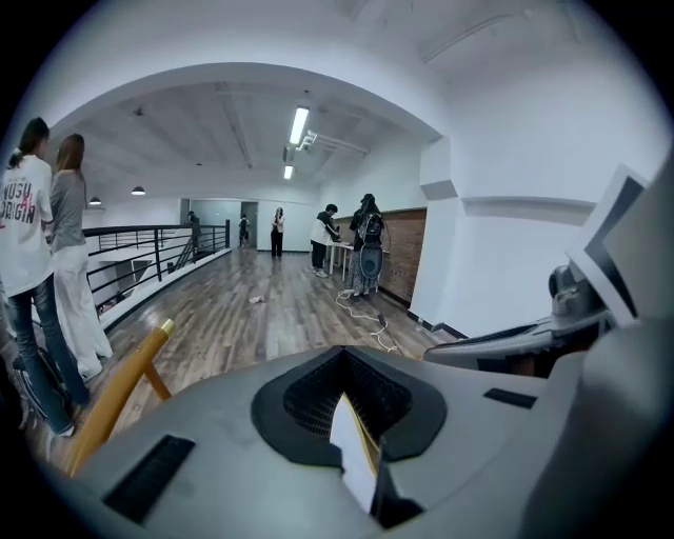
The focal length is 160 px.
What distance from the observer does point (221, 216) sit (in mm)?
4732

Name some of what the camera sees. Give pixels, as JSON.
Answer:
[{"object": "railing", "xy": [158, 247]}]

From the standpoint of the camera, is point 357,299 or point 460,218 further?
point 357,299

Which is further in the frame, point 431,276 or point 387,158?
point 387,158

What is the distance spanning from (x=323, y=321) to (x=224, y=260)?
12.582ft

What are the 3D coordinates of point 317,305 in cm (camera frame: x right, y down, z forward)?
(-31.7, 47.8, 206.8)

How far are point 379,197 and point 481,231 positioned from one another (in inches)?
71.08

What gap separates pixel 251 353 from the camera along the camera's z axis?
109.2 centimetres

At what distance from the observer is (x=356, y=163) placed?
130.04 inches

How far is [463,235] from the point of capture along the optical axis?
140.8 cm

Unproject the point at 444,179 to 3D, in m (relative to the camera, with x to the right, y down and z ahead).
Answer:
(1.007, -0.883, 1.272)

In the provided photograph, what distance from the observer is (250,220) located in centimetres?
520.8

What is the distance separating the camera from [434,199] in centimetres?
157.4

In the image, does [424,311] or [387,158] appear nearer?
[424,311]

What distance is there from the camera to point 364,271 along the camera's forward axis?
7.227ft

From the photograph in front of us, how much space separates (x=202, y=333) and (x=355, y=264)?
1.981 metres

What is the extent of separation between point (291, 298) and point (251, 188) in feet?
15.655

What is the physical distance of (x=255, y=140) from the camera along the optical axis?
3.141m
